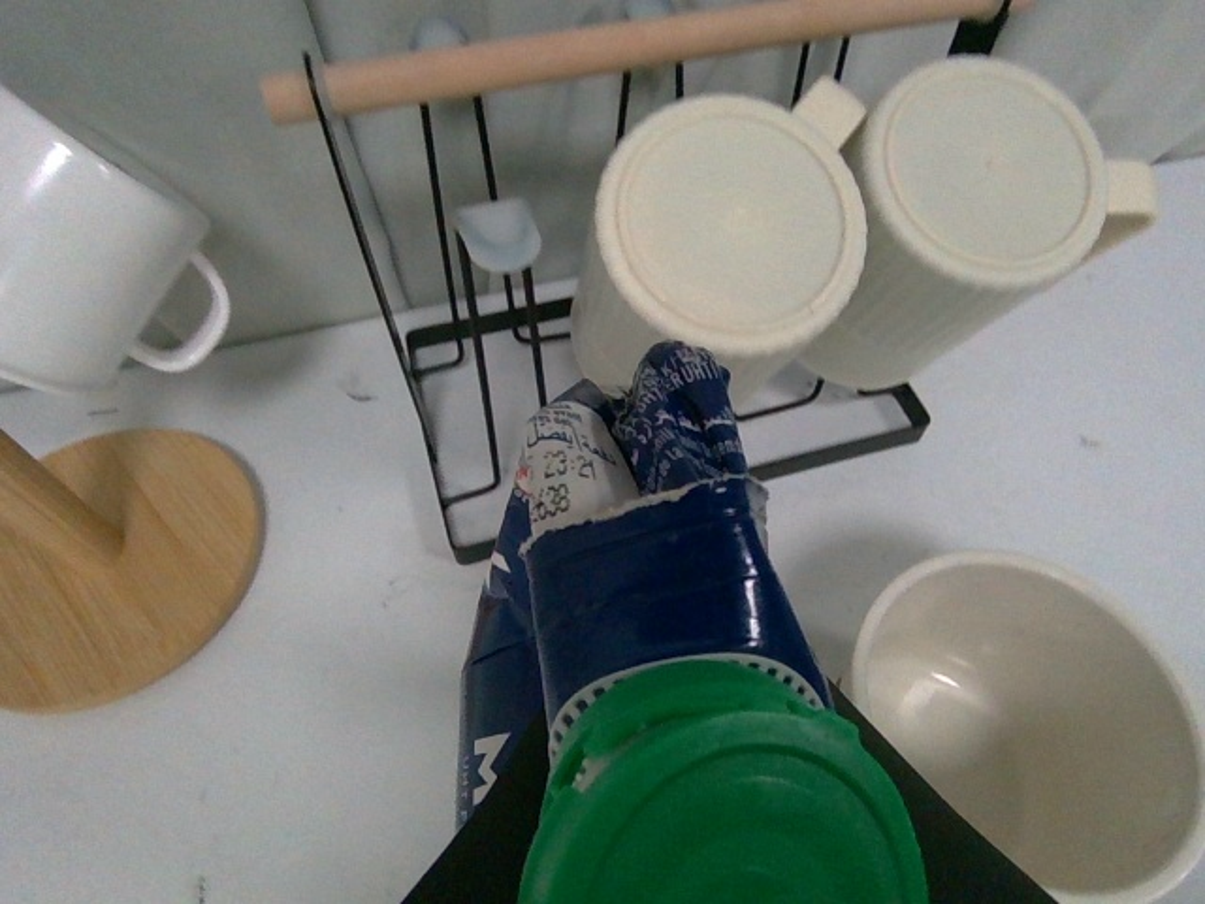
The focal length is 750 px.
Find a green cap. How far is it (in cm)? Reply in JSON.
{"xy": [725, 801], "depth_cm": 5.4}
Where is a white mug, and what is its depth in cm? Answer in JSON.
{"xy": [76, 255], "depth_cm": 20.7}
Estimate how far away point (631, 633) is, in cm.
6.1
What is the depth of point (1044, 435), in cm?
35.9
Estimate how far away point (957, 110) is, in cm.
21.4
